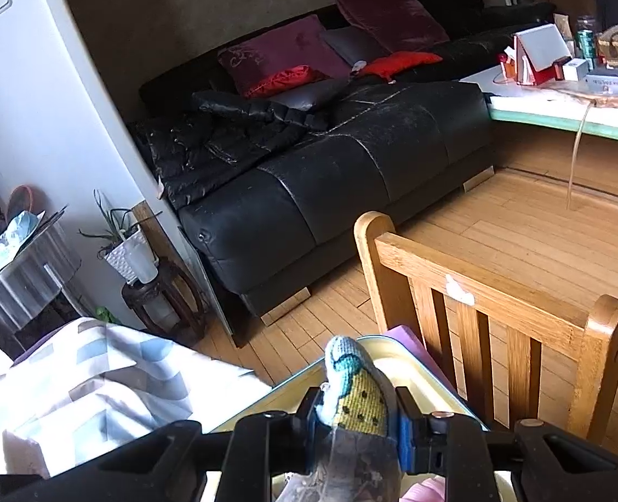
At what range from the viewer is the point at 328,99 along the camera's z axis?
1397mm

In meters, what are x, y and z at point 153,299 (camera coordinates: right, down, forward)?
(-0.455, 0.130, 1.123)

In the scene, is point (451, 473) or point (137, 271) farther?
point (137, 271)

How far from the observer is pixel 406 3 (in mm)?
2212

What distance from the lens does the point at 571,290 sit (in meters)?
0.76

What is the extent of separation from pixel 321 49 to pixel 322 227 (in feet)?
4.81

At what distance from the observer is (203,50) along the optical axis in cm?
212.4

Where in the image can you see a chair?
(486,319)

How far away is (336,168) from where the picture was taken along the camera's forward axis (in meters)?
1.05

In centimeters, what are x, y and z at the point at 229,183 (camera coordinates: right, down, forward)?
(-21.7, -18.5, 109.3)

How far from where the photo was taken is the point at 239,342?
114.0 cm

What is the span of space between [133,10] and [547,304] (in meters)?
2.47

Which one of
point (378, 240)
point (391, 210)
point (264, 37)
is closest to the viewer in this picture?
point (378, 240)

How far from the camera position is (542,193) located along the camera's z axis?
1.11 m

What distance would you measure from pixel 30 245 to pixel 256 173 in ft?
2.02

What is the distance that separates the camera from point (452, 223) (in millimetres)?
1168

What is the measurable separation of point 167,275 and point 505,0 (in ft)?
10.90

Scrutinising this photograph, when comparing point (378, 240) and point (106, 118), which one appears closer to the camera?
point (378, 240)

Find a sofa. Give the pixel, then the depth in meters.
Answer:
(349, 166), 1.054 meters
